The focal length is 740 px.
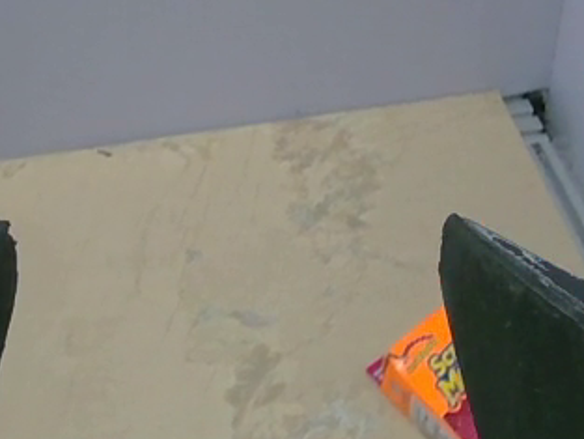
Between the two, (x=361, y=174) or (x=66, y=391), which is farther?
(x=361, y=174)

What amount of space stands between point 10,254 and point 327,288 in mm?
518

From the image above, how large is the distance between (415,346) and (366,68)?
0.333m

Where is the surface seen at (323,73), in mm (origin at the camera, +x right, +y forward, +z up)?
(33, 772, 154)

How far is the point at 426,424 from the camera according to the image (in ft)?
1.772

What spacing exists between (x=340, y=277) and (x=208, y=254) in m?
0.126

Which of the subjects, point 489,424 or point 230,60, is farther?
point 230,60

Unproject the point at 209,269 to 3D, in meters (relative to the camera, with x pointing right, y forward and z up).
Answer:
(-0.076, 0.678, -0.045)

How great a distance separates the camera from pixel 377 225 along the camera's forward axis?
0.695 m

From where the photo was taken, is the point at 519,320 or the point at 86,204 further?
the point at 86,204

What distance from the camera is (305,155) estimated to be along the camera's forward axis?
0.768 m

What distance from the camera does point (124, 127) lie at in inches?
31.50

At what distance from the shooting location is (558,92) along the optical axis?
2.575 feet

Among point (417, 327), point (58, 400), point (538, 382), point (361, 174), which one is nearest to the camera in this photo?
point (538, 382)

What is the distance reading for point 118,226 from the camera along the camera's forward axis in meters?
0.725

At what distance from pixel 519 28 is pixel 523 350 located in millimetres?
704

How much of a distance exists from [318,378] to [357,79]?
0.335 metres

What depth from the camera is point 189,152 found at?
0.791 meters

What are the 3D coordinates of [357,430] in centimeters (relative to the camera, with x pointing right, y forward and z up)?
(4.7, 56.2, -15.4)

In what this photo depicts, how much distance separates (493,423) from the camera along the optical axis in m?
0.125

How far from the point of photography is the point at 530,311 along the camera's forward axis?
0.108 metres

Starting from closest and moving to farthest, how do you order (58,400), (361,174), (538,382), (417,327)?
(538,382)
(417,327)
(58,400)
(361,174)

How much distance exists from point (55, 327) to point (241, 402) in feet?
0.616
